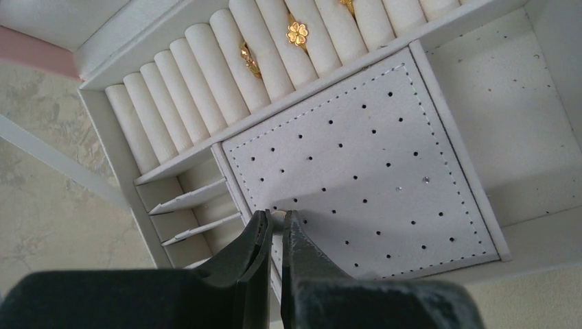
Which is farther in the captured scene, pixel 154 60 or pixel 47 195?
pixel 47 195

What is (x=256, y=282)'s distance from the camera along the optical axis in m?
0.073

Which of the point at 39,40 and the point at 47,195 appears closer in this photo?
the point at 39,40

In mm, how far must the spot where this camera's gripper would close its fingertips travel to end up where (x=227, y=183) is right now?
34

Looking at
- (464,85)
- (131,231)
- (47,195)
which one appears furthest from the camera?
(47,195)

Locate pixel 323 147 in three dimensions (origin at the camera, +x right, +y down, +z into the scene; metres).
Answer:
(0.013, -0.010, 0.140)

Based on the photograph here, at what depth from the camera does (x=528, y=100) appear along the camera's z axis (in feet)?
0.447

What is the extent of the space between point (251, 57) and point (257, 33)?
0.012 metres

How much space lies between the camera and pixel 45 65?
157 millimetres

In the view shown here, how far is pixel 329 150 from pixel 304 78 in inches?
1.48

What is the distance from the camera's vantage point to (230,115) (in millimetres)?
158

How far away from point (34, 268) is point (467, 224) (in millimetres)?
463

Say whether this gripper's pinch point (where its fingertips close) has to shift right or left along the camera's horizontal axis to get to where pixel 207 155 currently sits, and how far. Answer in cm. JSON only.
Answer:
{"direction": "left", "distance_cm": 4.6}

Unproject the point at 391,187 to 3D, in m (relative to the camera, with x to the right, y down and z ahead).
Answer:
(0.043, 0.009, 0.132)

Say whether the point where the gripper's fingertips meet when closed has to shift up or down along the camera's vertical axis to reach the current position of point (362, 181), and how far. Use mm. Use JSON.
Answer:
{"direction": "up", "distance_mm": 18}

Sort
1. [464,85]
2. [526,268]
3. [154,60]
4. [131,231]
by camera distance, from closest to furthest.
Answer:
[526,268], [464,85], [154,60], [131,231]

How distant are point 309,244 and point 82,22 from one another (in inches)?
6.51

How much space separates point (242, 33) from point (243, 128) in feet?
0.161

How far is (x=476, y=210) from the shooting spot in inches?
4.78

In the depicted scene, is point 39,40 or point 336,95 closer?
point 336,95

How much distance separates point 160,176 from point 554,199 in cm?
21.1

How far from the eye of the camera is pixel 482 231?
12.2 cm

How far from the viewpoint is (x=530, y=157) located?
0.139 meters

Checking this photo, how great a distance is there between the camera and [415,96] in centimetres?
12.3

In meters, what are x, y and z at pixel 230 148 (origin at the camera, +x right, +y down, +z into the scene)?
(-0.034, -0.010, 0.155)

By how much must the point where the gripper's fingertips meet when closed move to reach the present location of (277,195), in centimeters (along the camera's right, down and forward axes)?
(-0.1, -1.0, 0.3)

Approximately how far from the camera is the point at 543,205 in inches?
5.54
